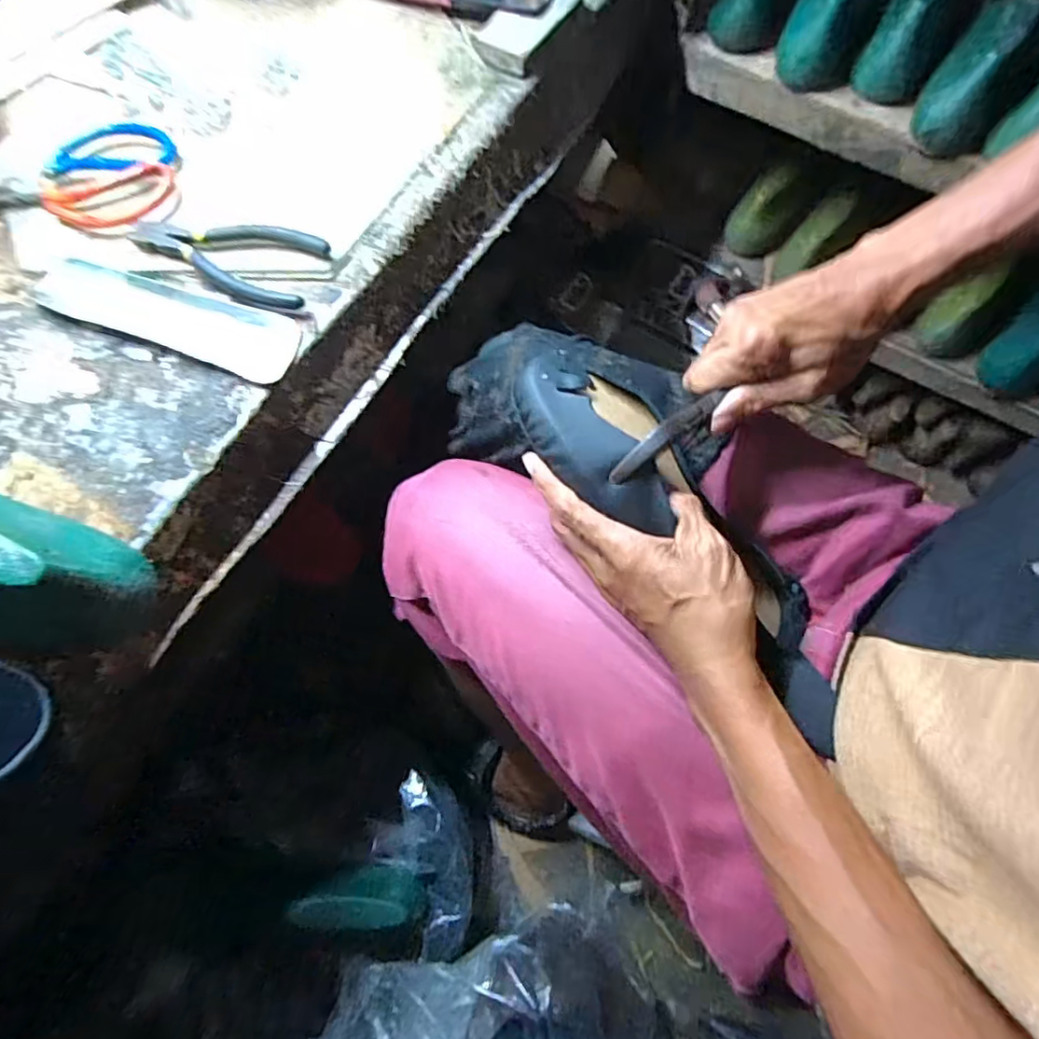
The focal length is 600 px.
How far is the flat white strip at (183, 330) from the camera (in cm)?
43.4
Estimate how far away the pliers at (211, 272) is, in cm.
44.8
